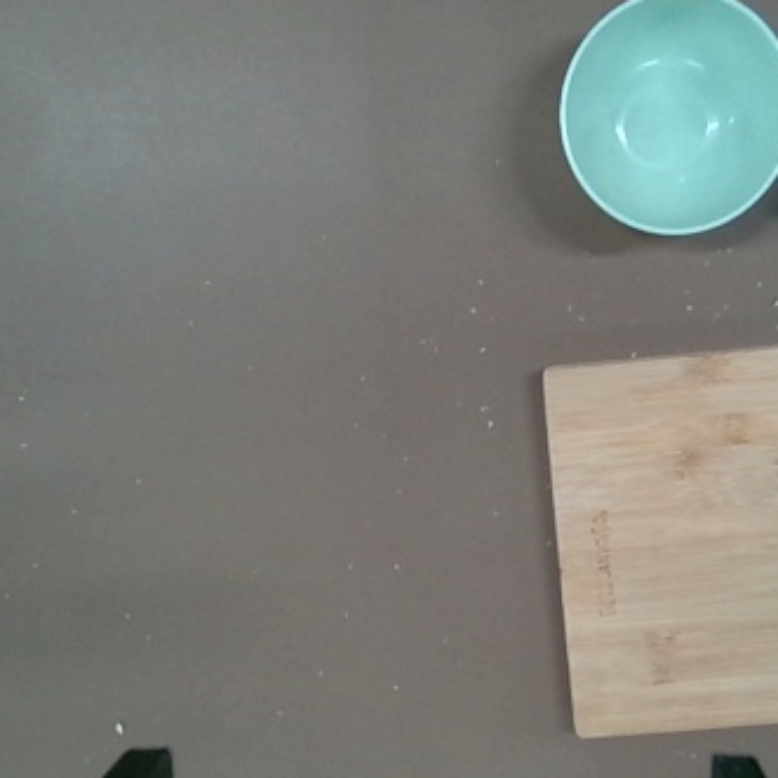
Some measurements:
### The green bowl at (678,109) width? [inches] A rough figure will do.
5

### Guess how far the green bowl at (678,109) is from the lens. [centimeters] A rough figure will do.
49

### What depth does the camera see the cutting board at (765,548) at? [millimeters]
548

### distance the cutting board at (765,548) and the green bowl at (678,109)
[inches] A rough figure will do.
10

